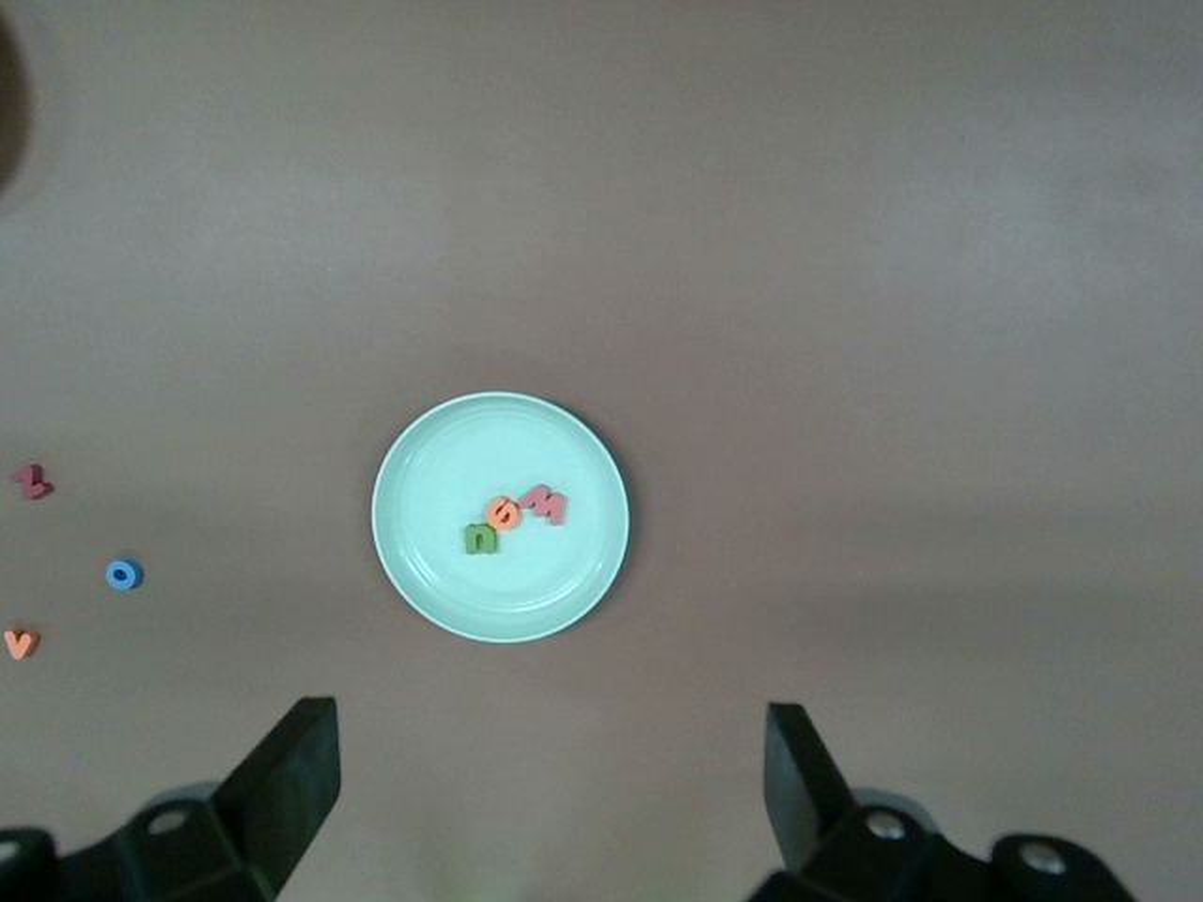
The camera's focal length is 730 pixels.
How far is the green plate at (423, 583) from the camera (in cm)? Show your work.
Real span: about 20.0 cm
Edge pixels: (371, 516), (628, 516)
Apparent span = 628 - 371 = 257 px
Depth = focal length * real span / apparent span = 730 * 20.0 / 257 = 56.8 cm
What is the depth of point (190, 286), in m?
0.565
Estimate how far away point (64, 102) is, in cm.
54.5
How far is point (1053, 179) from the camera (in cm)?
53.1
